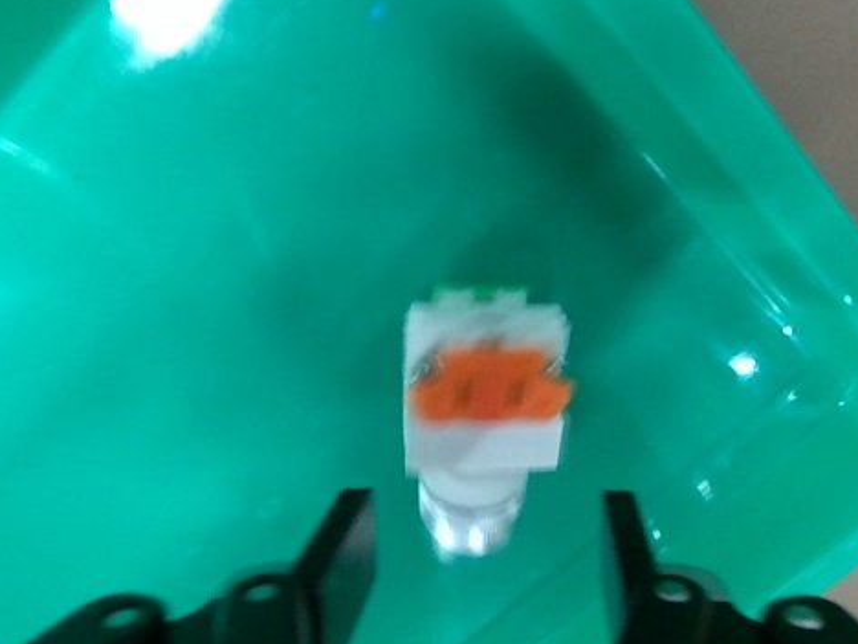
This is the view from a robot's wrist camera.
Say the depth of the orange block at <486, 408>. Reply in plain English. Maybe 162 millimeters.
